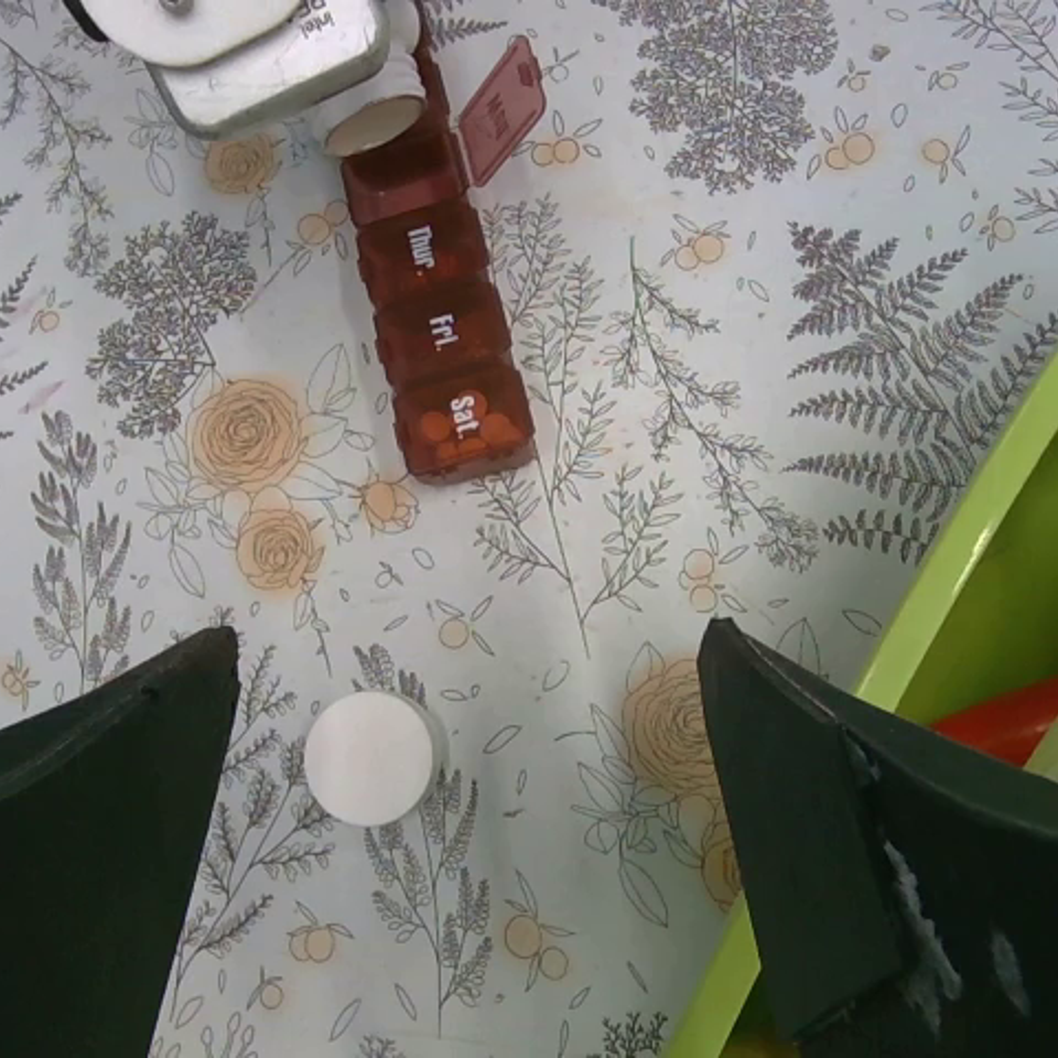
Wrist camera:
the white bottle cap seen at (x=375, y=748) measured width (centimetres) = 3.9
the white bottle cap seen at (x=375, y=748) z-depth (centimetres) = 25.1
